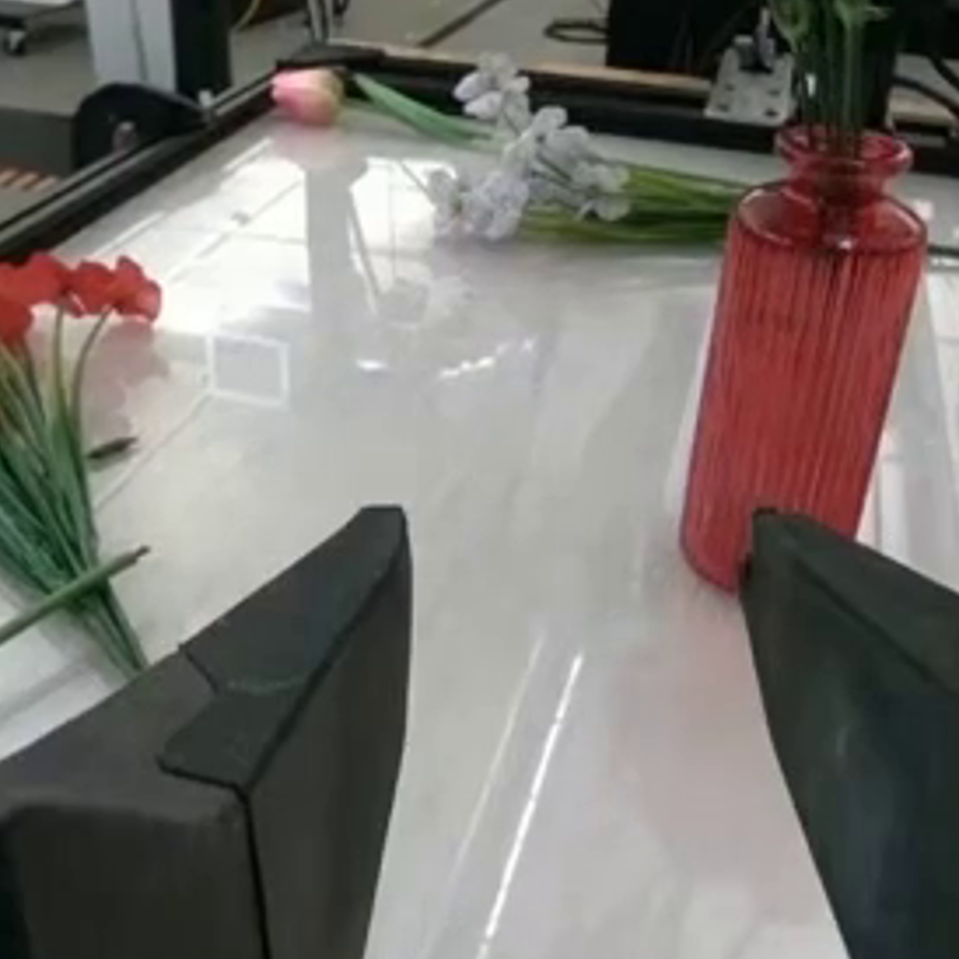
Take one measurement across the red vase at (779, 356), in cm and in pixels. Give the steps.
Real span ≈ 5.1 cm
Edges: (712, 345), (895, 376)
Span in the image = √((895 − 712)² + (376 − 345)²) = 186 px
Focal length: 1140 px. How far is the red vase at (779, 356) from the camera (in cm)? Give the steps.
Distance from the camera = focal length × real span ÷ span in the image = 1140 × 5.1 ÷ 186 = 31.3 cm
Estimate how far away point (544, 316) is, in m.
0.506
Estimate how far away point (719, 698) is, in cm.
30.9
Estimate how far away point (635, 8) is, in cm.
105.7
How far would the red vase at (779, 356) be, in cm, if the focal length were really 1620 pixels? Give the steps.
Distance from the camera = focal length × real span ÷ span in the image = 1620 × 5.1 ÷ 186 = 44.4 cm
